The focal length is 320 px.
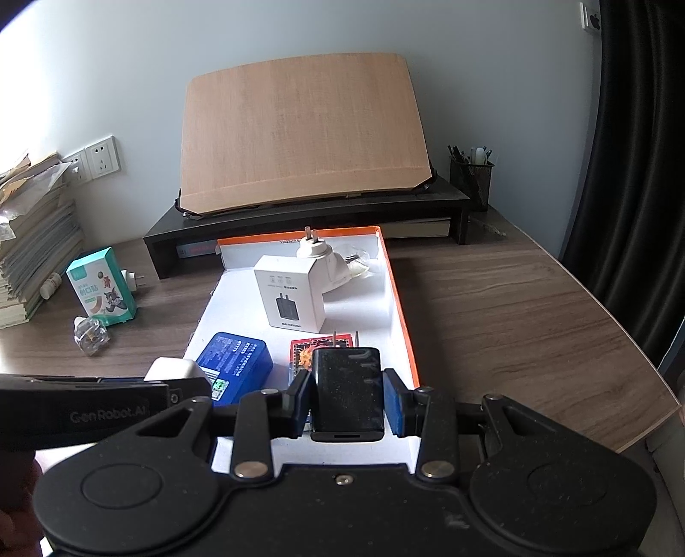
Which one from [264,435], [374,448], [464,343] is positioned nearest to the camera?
[264,435]

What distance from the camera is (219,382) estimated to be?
0.807ft

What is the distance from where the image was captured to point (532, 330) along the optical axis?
0.32m

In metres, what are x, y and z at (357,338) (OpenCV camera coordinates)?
(0.015, 0.036, 0.320)

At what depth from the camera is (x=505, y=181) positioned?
0.64 meters

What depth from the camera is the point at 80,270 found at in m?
0.31

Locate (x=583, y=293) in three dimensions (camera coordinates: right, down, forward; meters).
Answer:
(0.341, -0.013, 0.359)

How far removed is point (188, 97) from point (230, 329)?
0.43m

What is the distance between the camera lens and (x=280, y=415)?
9.4 cm

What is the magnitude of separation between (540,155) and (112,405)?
2.788 ft

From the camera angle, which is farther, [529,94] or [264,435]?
[529,94]

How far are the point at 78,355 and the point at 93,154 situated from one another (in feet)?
1.57

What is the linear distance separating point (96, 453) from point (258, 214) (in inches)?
16.22

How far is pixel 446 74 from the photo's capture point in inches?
19.41

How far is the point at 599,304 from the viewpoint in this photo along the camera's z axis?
33.6cm

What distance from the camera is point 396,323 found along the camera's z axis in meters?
0.29

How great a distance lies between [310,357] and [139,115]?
615 millimetres

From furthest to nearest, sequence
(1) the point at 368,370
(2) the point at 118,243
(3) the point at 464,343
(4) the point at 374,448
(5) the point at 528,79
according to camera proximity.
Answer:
(2) the point at 118,243 > (5) the point at 528,79 > (3) the point at 464,343 > (4) the point at 374,448 > (1) the point at 368,370

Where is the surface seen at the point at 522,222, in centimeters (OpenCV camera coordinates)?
(46.1, -20.5, 70.8)

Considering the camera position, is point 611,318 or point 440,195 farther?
point 440,195

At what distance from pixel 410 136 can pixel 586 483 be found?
0.51 meters

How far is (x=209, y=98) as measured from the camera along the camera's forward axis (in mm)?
431

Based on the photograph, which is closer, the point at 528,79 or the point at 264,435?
the point at 264,435
